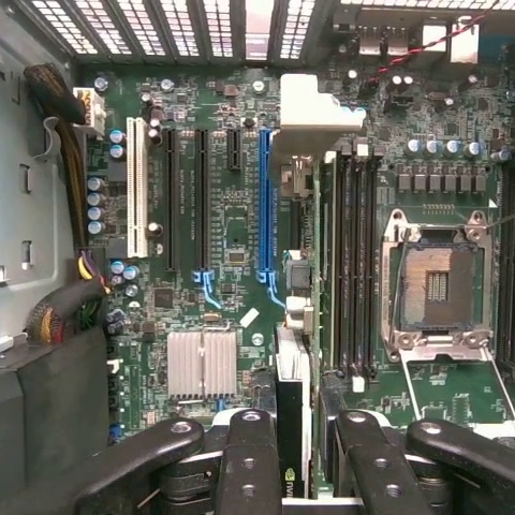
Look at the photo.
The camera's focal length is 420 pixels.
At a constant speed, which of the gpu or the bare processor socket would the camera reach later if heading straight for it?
the bare processor socket
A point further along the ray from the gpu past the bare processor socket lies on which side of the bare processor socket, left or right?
right
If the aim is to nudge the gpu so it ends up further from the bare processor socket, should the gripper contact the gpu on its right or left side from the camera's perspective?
right
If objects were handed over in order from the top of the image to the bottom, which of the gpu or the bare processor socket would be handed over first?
the bare processor socket
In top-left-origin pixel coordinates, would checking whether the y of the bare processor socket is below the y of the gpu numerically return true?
yes
